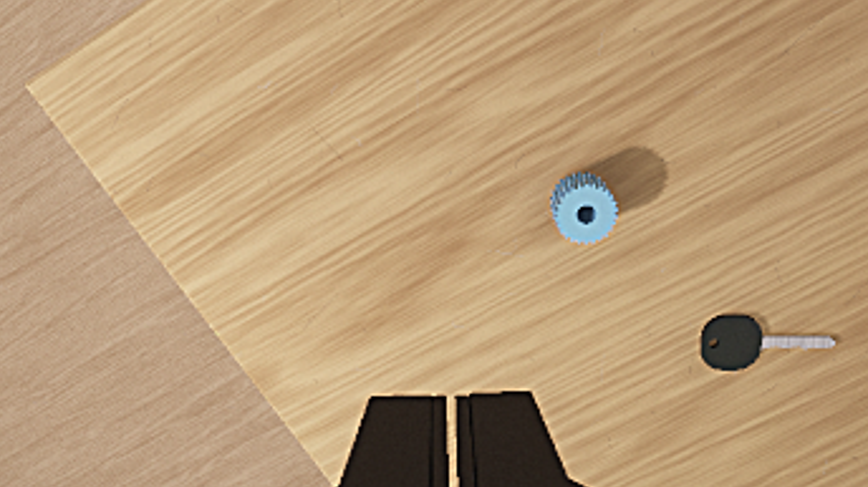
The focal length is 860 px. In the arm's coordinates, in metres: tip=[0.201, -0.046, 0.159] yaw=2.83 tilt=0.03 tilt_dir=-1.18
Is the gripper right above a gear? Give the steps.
Gear: at (586, 220)
Going straight down, the gripper lands at: (454, 113)
Offset right in the picture ≈ 0.050 m
Offset up in the picture ≈ -0.041 m
Picture right, in the arm's axes = (cos(yaw), sin(yaw)) = (cos(2.83), sin(2.83)) = (-0.952, 0.307)
Picture up, in the arm's axes = (-sin(yaw), cos(yaw)) = (-0.307, -0.952)
Move = offset right × picture right + offset up × picture up = 0.050 × (-0.952, 0.307) + (-0.041) × (-0.307, -0.952) = (-0.035, 0.054) m
Goal = tip + move = (0.201, -0.046) + (-0.035, 0.054) = (0.166, 0.008) m
Distance to move = √((-0.035)² + 0.054²) = 0.064 m
Lined up (within 0.02 m)? 0.064 ≥ 0.02, so no
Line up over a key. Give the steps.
Key: at (745, 341)
Going straight down, the gripper lands at: (454, 113)
Offset right in the picture ≈ 0.121 m
Offset up in the picture ≈ -0.102 m
Picture right, in the arm's axes = (cos(yaw), sin(yaw)) = (cos(2.83), sin(2.83)) = (-0.952, 0.307)
Picture up, in the arm's axes = (-sin(yaw), cos(yaw)) = (-0.307, -0.952)
Move = offset right × picture right + offset up × picture up = 0.121 × (-0.952, 0.307) + (-0.102) × (-0.307, -0.952) = (-0.084, 0.134) m
Goal = tip + move = (0.201, -0.046) + (-0.084, 0.134) = (0.117, 0.088) m
Distance to move = √((-0.084)² + 0.134²) = 0.158 m
Lined up before the move (within 0.02 m)? 0.158 ≥ 0.02, so no
